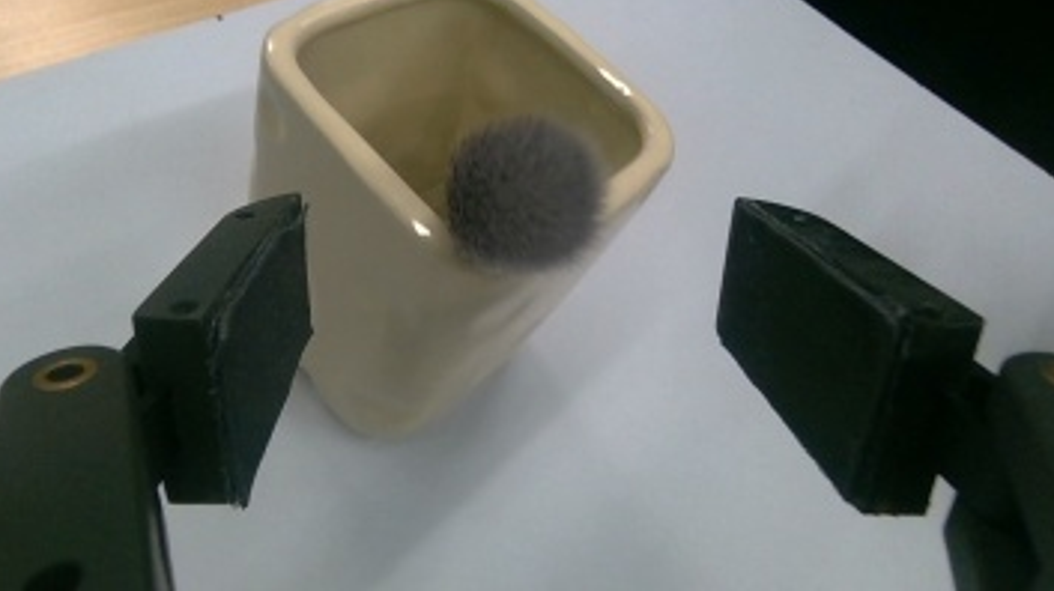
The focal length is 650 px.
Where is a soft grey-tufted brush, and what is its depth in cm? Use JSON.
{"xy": [524, 192], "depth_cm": 10.1}
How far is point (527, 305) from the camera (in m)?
0.15
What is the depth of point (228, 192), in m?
0.24
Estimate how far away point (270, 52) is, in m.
0.14
